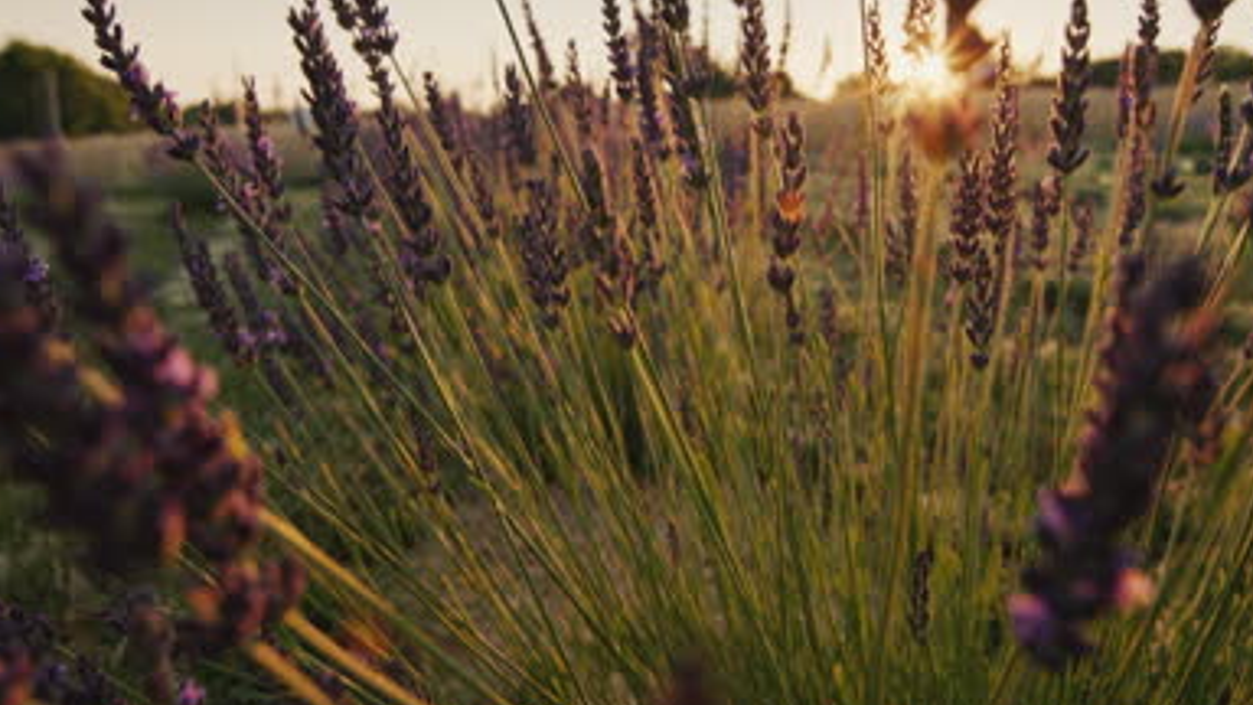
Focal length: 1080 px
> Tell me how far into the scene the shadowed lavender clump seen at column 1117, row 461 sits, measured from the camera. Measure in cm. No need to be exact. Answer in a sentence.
From the look of it, the shadowed lavender clump seen at column 1117, row 461 is 15 centimeters from the camera.
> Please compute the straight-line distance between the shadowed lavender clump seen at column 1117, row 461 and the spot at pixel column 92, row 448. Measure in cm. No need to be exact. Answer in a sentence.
A straight line from the shadowed lavender clump seen at column 1117, row 461 to the spot at pixel column 92, row 448 would be 14 centimeters long.
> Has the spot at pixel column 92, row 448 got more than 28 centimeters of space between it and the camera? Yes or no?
No
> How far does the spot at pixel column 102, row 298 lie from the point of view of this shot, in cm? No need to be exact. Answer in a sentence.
The spot at pixel column 102, row 298 sits 15 centimeters from the camera.
